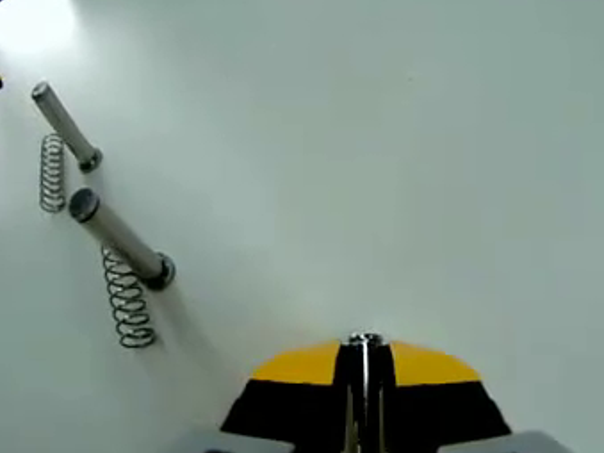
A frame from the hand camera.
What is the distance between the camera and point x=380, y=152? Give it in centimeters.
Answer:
Roughly 17.1 cm.
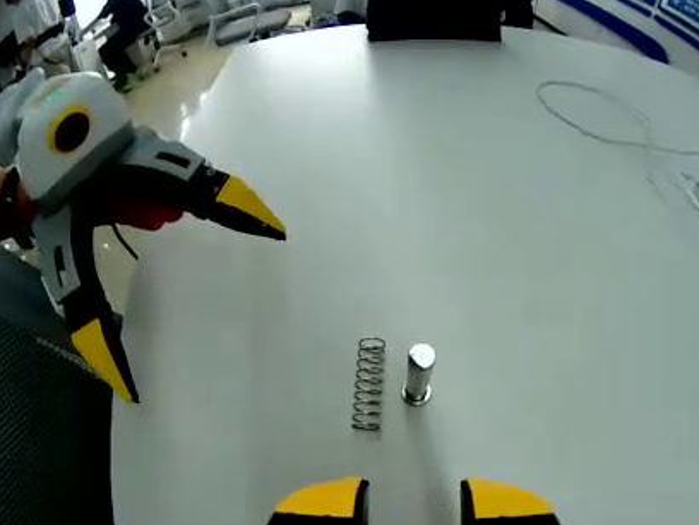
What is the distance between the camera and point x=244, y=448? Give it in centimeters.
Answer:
Roughly 18.1 cm.
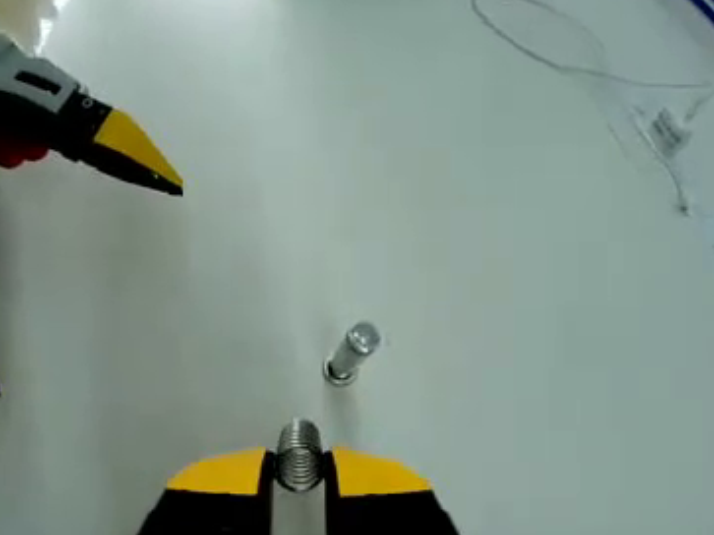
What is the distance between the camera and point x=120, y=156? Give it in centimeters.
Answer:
Roughly 14.6 cm.
